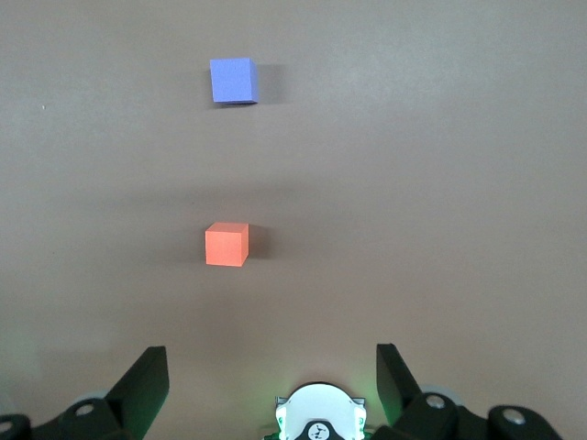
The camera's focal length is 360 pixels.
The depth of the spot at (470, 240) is 63 centimetres.
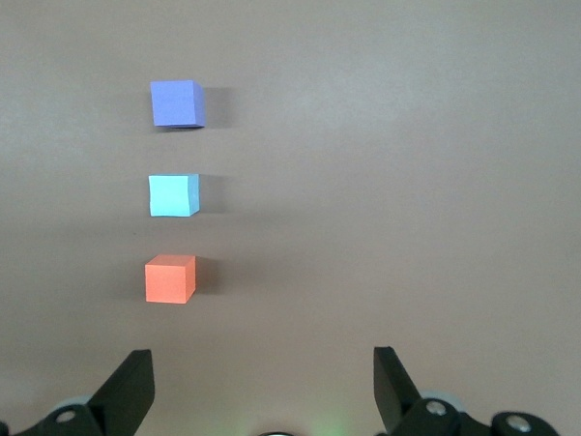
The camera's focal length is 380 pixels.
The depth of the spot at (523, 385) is 67 centimetres.
